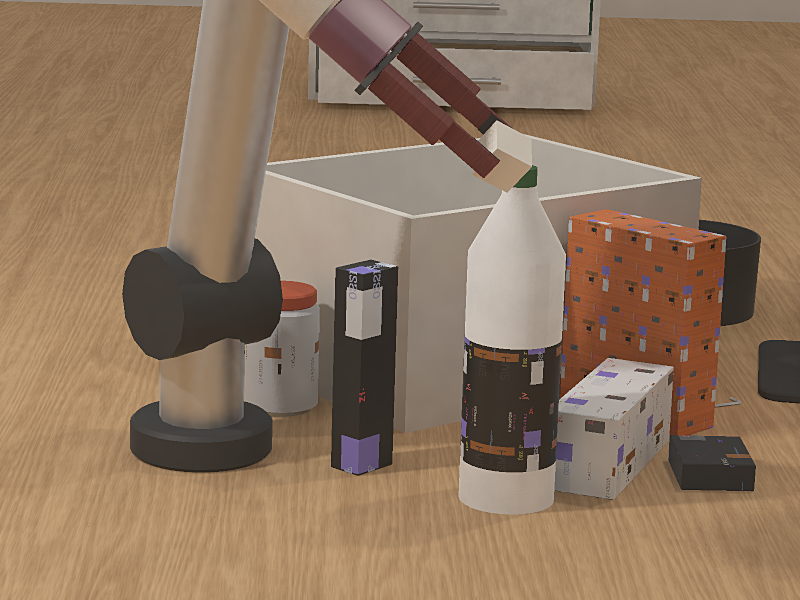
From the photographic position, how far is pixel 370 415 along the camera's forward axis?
2.115 metres

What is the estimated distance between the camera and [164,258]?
6.824 feet

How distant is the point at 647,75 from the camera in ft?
14.967

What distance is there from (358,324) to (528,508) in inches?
9.16

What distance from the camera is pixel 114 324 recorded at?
8.569 feet

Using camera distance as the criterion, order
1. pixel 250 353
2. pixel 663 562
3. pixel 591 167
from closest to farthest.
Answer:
1. pixel 663 562
2. pixel 250 353
3. pixel 591 167

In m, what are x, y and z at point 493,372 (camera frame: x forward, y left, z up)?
(2.000, -0.083, -0.065)

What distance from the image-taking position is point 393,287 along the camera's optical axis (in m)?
2.105

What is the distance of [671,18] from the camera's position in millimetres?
5436

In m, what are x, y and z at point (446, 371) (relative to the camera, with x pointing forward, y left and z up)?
(2.266, -0.047, -0.072)

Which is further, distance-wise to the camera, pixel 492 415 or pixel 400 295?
pixel 400 295

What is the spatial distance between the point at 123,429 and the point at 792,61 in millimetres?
2880

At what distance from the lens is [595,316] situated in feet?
7.570

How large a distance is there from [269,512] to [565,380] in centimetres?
45.6

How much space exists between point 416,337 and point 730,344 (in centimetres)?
52.5

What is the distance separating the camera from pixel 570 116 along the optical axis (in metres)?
4.066

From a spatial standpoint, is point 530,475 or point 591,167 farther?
point 591,167
